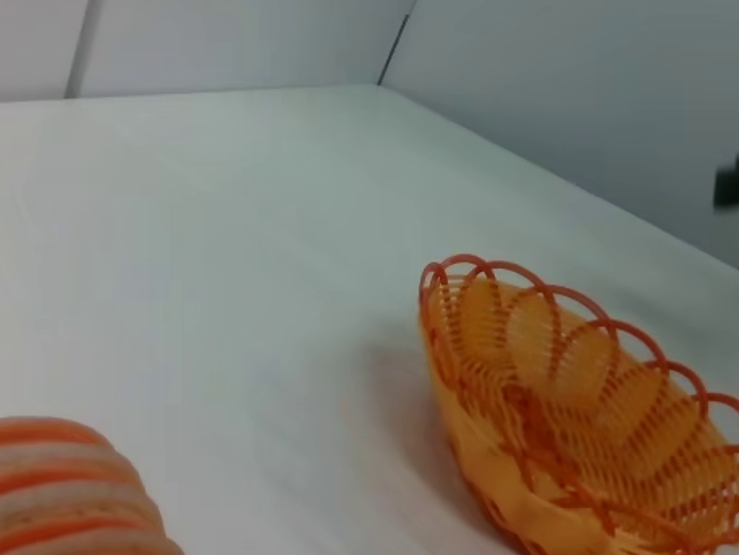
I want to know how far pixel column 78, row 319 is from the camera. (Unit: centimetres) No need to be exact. 38 centimetres
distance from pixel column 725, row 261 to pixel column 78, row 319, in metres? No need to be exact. 0.64 metres
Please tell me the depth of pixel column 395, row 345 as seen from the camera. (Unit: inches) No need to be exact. 18 inches
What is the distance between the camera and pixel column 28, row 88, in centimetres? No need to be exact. 55 centimetres
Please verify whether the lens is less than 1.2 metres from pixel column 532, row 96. Yes
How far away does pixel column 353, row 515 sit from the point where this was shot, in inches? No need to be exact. 13 inches
